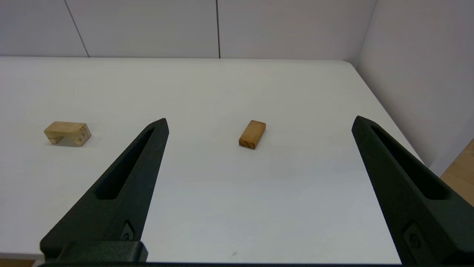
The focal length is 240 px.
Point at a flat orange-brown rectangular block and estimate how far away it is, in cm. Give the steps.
Pixel: (252, 134)
Edge pixels: (244, 130), (260, 138)
Apparent size = sqrt((260 - 244)^2 + (138 - 130)^2) = 18 px
True size ≈ 3.0 cm
Depth = focal length * true size / apparent size = 240 * 3.0 / 18 = 40.0 cm
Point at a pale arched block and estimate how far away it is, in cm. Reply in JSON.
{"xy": [68, 132], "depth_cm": 37.0}
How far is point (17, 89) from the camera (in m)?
0.53
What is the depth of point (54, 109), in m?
0.47
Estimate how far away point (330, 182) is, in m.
0.32
